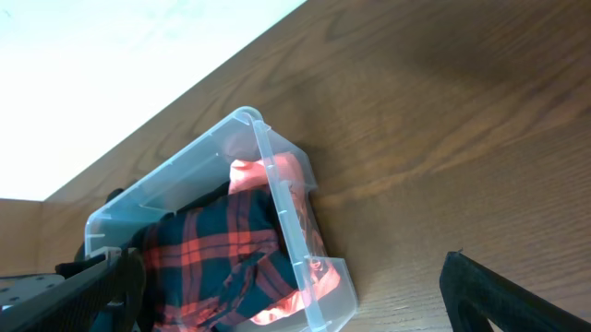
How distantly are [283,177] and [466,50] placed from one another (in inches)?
10.34

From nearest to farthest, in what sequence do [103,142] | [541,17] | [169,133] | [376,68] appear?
[541,17] < [376,68] < [169,133] < [103,142]

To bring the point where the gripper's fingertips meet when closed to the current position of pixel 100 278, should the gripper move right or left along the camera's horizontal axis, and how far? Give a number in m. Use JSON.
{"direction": "left", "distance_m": 0.050}

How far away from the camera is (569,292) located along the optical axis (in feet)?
0.88

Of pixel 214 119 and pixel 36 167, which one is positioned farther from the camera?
pixel 36 167

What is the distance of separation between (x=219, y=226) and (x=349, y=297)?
18.8 cm

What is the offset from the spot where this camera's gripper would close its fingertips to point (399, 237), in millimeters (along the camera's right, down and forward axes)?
(126, 51, 259)

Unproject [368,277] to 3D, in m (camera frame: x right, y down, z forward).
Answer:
(0.093, 0.137, 0.364)

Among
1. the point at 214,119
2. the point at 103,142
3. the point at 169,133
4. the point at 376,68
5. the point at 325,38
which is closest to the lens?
the point at 376,68

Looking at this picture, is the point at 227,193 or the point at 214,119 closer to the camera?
the point at 227,193

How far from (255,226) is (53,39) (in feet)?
1.46

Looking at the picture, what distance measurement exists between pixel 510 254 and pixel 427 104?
0.603 ft

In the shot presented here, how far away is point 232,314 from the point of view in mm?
375

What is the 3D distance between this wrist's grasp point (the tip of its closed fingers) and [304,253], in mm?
202

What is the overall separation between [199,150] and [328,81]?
8.30 inches

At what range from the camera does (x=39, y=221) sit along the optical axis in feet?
3.04

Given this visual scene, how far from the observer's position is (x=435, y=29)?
1.224ft

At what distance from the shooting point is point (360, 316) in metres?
0.36

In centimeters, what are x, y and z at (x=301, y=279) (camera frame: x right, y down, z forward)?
(0.8, 10.7, 27.7)

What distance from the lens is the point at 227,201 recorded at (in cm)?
40.8

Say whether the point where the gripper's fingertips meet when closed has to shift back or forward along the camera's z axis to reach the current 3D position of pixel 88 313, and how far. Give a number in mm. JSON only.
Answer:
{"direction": "back", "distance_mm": 24}

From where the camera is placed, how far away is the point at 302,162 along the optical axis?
0.42 meters

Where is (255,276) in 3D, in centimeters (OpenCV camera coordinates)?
(-4.5, 13.5, 36.1)

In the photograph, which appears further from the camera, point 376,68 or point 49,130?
point 49,130

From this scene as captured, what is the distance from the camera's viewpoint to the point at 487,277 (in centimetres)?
7.4

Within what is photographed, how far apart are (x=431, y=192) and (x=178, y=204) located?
393 millimetres

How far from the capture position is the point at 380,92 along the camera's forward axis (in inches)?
15.67
